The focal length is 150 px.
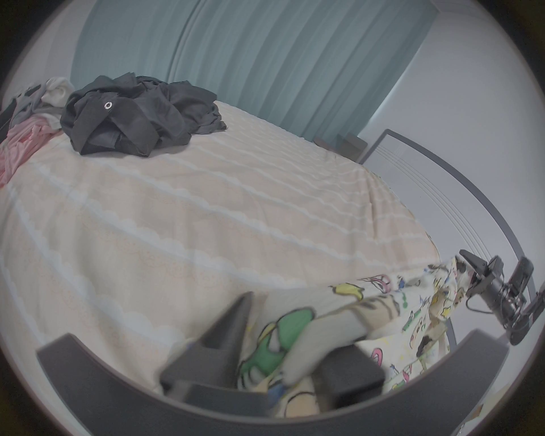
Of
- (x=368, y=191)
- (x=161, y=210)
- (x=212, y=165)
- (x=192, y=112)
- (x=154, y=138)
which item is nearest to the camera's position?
(x=161, y=210)

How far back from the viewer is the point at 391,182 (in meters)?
0.770

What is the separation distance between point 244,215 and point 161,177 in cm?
13.9

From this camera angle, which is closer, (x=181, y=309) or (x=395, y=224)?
(x=181, y=309)

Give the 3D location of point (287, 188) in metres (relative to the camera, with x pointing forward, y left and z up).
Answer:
(0.321, -0.035, 0.065)

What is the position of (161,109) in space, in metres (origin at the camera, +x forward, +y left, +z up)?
(0.210, 0.221, 0.218)

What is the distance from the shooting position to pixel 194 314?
0.324 feet

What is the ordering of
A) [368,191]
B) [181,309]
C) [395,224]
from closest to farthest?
[181,309]
[395,224]
[368,191]

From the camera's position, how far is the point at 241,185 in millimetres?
252

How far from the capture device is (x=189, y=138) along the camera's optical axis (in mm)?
278

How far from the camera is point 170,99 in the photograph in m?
0.243

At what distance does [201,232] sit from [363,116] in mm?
1666

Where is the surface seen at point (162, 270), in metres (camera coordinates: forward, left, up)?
(0.112, 0.100, -0.048)

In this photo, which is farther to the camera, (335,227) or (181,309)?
(335,227)

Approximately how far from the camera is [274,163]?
1.289 feet

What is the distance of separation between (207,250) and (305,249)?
5.23 inches

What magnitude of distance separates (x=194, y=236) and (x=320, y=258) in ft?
0.562

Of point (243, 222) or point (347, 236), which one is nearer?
point (243, 222)

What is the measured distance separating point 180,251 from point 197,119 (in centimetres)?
34.0

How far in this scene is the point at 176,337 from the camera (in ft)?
0.265

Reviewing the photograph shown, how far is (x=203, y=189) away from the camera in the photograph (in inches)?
8.00

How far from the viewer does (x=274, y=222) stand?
0.735 feet

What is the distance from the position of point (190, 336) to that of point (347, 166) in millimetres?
775
